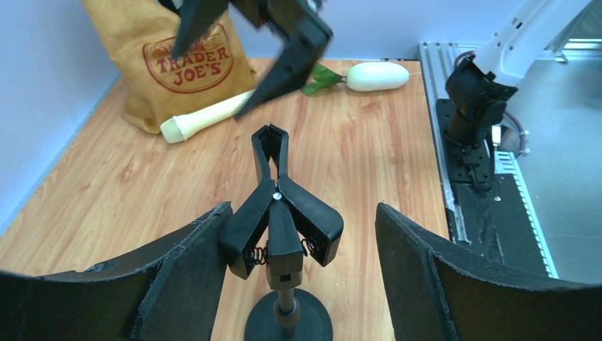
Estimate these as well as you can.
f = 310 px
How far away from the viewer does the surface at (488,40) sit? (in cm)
approx. 43.0 centimeters
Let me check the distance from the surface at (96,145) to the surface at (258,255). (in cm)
approx. 62.3 centimeters
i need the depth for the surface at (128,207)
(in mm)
approx. 511 millimeters
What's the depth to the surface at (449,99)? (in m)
approx. 0.608 meters
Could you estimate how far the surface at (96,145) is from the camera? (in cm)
approx. 59.8 centimeters
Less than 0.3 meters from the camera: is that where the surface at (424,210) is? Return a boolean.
false
